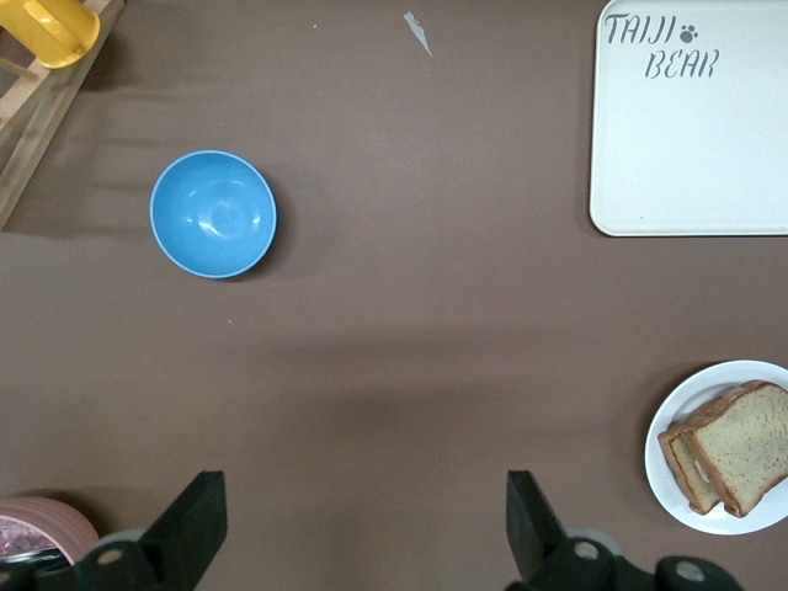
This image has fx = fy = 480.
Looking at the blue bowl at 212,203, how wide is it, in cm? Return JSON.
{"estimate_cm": 13.0}
